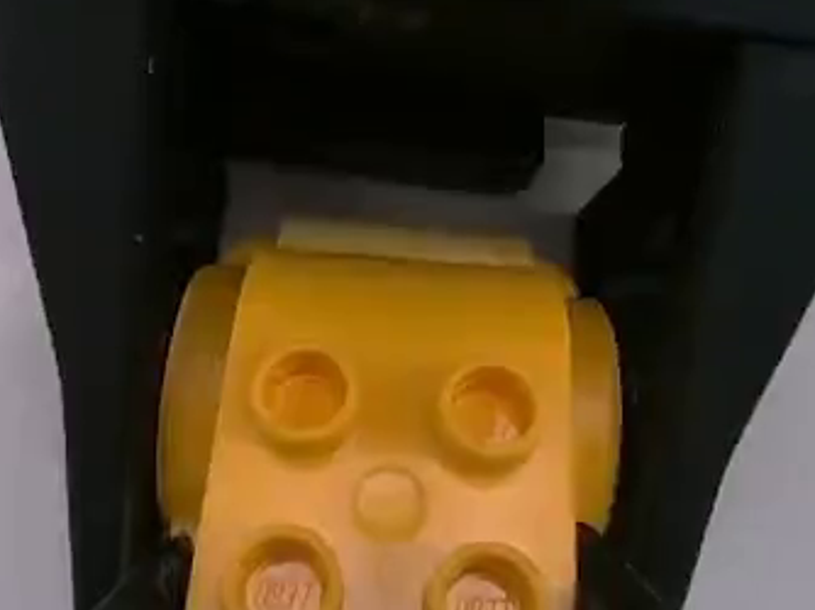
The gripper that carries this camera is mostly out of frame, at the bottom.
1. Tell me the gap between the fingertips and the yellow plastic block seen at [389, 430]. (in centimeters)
~1.9 cm
